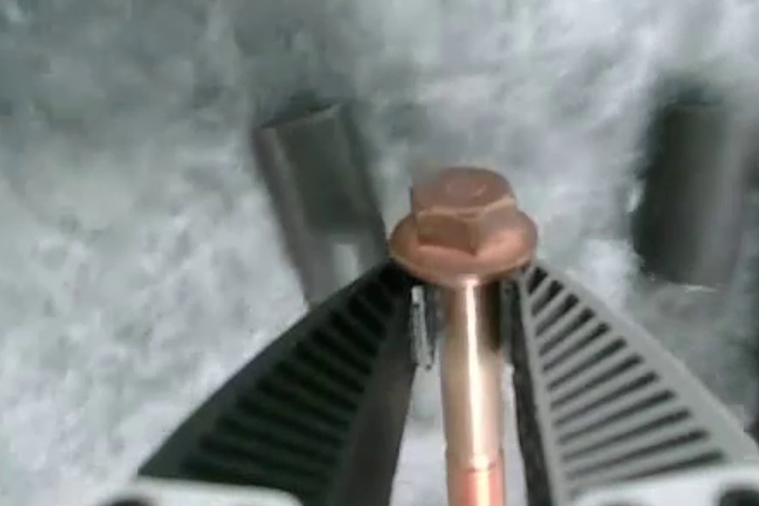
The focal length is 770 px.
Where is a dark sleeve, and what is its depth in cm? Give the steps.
Position in the image: (319, 186)
Edges: (275, 211), (372, 178)
Apparent size = √((372 - 275)² + (211 - 178)²) = 102 px
True size ≈ 1.9 cm
Depth = focal length × true size / apparent size = 770 × 1.9 / 102 = 14.3 cm
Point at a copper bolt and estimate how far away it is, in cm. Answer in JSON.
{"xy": [463, 226], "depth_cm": 11.3}
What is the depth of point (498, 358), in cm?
11.7
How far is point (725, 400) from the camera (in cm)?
16.9
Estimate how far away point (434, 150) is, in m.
0.15
